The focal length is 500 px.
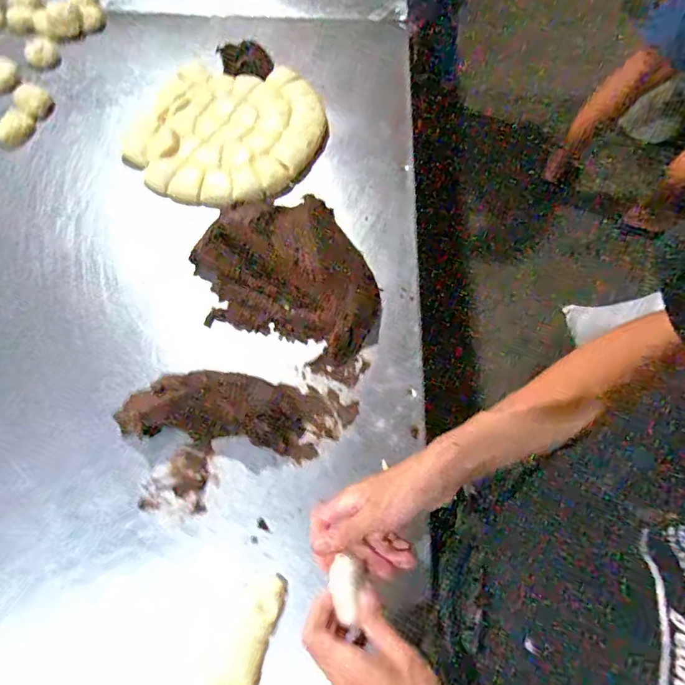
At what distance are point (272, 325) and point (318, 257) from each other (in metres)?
0.120

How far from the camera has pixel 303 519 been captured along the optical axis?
0.588 meters

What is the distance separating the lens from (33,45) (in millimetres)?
913

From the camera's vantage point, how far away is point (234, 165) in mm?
813

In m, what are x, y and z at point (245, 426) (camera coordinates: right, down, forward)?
(-0.125, 0.107, 0.637)

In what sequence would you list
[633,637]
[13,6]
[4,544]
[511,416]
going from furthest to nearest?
[13,6] > [4,544] > [511,416] > [633,637]

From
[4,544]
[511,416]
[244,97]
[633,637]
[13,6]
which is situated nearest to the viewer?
[633,637]

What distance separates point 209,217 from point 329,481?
0.441 m

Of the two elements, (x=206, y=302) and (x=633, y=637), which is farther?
(x=206, y=302)

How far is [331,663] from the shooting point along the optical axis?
38.9 centimetres

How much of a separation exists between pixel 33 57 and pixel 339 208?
2.142 ft

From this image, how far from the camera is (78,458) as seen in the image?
63.6cm

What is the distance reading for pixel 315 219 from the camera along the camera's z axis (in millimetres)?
732

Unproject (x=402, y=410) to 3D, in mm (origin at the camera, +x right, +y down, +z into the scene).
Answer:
(80, 91, 663)

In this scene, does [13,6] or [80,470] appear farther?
[13,6]

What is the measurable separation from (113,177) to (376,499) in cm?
67.9

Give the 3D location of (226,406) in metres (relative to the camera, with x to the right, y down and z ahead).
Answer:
(-0.150, 0.083, 0.644)

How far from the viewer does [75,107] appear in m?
0.864

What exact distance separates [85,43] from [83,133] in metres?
0.236

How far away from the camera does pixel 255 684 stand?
1.696 feet

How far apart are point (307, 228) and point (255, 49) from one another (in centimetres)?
40.9

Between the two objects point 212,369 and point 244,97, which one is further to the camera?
point 244,97

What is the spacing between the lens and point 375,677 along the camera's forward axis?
1.237ft
